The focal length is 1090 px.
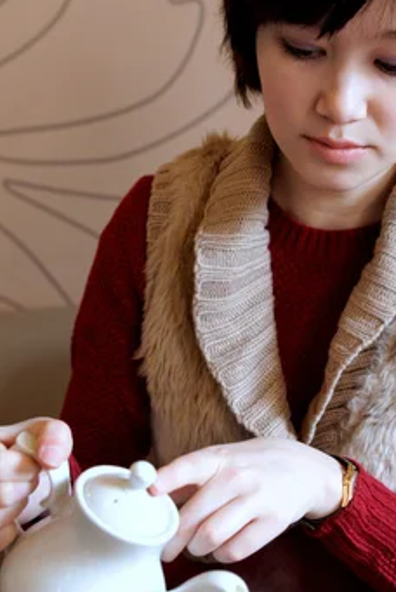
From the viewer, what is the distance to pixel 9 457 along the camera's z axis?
77cm

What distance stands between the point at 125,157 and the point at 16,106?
158mm

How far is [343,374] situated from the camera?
1.07 m

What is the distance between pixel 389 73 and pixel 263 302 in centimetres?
27

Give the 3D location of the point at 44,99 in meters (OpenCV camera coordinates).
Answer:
(-0.20, -0.26, 1.45)

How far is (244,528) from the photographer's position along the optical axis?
0.80 metres

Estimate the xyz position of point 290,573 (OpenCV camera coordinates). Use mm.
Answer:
(94, 283, 1100)

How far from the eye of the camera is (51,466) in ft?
2.45

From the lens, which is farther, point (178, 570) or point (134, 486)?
point (178, 570)

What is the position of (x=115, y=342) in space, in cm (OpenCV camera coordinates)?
(-9, 5, 119)

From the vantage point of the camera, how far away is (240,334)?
111 centimetres

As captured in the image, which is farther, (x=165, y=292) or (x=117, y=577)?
(x=165, y=292)

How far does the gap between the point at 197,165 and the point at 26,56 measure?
36 cm

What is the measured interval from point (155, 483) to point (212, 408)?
15.3 inches

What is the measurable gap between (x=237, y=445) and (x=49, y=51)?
770 millimetres

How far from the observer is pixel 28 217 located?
1.49m

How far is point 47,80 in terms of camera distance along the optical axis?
4.74ft

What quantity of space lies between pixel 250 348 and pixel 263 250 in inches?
4.3

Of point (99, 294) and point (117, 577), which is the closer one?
point (117, 577)

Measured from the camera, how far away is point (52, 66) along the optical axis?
1442 millimetres

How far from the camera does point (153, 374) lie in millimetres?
1144
